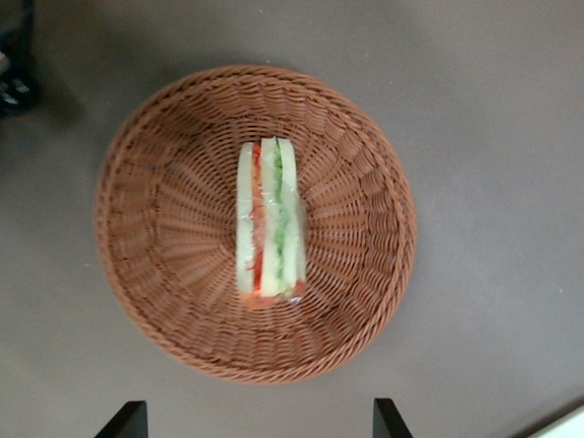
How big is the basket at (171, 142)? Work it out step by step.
Physical size: about 28.6 cm
Edge pixels: (132, 116), (377, 332)
Apparent size = sqrt((377 - 132)^2 + (332 - 116)^2) = 327 px
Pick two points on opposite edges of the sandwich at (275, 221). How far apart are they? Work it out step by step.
Physical size: about 5.2 cm
Edge pixels: (236, 221), (303, 221)
Apparent size = 303 - 236 = 67 px
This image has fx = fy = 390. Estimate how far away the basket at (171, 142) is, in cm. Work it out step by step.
Distance = focal length * physical size / apparent size = 390 * 28.6 / 327 = 34.1 cm
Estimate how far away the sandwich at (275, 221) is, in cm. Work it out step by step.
Distance = focal length * physical size / apparent size = 390 * 5.2 / 67 = 30.3 cm
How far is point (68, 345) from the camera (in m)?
0.459
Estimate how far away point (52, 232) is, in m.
0.423
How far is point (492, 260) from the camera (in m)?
0.397
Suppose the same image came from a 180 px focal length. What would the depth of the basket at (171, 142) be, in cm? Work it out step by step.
Distance = focal length * physical size / apparent size = 180 * 28.6 / 327 = 15.7 cm
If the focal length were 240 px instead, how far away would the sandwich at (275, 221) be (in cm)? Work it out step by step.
Distance = focal length * physical size / apparent size = 240 * 5.2 / 67 = 18.6 cm
